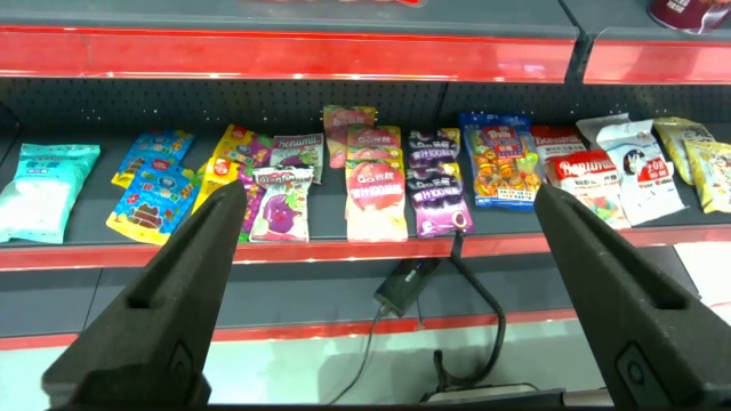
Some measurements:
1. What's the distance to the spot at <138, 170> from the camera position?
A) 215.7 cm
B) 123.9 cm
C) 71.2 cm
C
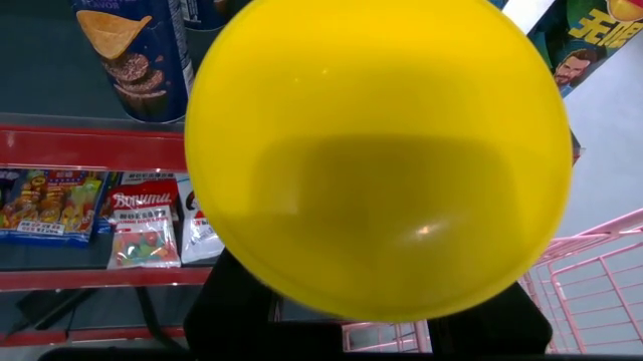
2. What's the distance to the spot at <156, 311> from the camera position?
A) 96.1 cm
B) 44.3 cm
A
